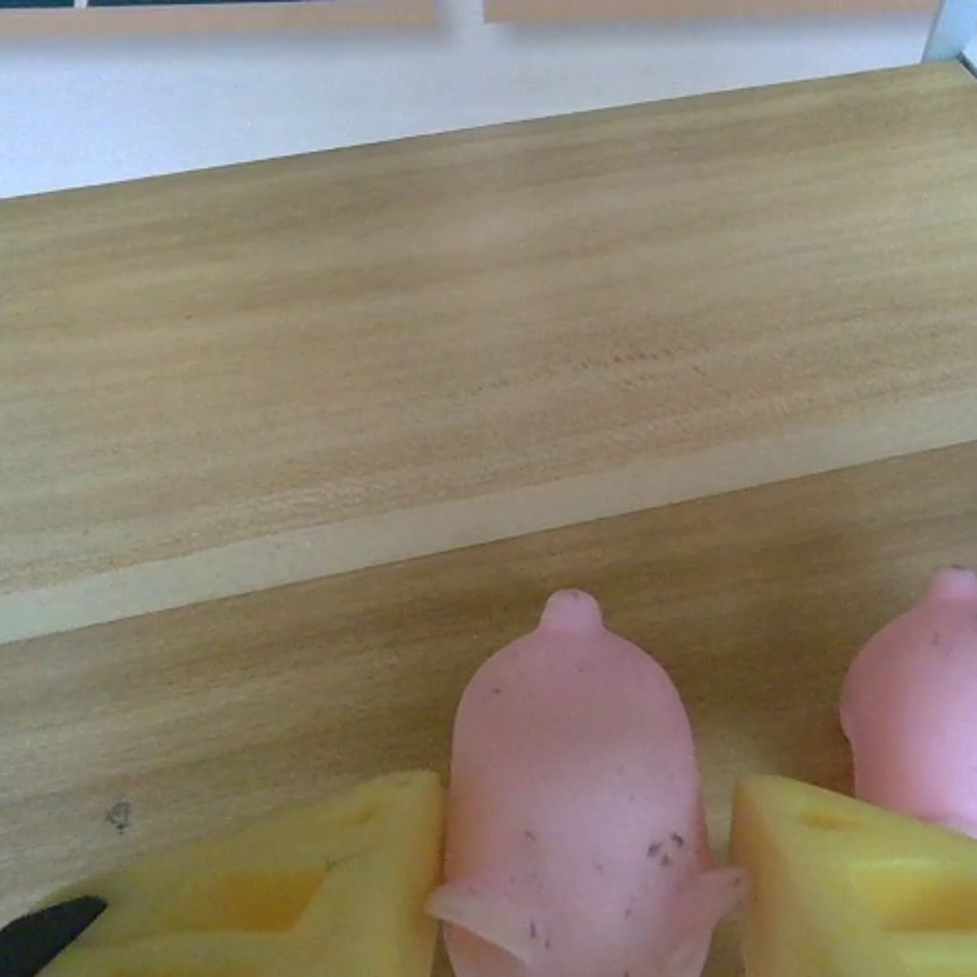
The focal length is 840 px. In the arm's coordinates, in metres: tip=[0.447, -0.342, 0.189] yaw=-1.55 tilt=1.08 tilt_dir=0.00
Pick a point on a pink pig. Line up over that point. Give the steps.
Pink pig: pixel (575, 769)
Going straight down, the gripper lands at: (587, 813)
Gap right in the image ≈ -0.002 m
Gap up in the image ≈ 0.001 m
Image right, in the arm's axes = (cos(yaw), sin(yaw)) = (cos(-1.55), sin(-1.55)) = (0.021, -1.000)
Image up, in the arm's axes = (-sin(yaw), cos(yaw)) = (1.000, 0.021)
Move = gap right × image right + gap up × image up = -0.002 × (0.021, -1.000) + 0.001 × (1.000, 0.021) = (0.001, 0.002) m
Goal = tip + move = (0.447, -0.342) + (0.001, 0.002) = (0.448, -0.340) m
Length of the move = √(0.001² + 0.002²) = 0.002 m
Lined up to begin with (within 0.02 m)? 0.002 < 0.02, so yes
